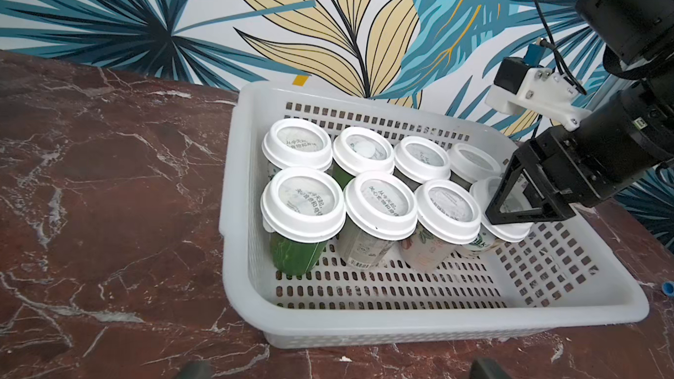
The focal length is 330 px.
Operator: In an upside-down mirrored copy of this picture, flipped only top to bottom, which half holds the yogurt cup seen at (483, 193): left or right?
Robot: right
Operator: Suppose the left side of the image were blacked out. Would the yogurt cup seen at (483, 193) be hidden?
Robot: no
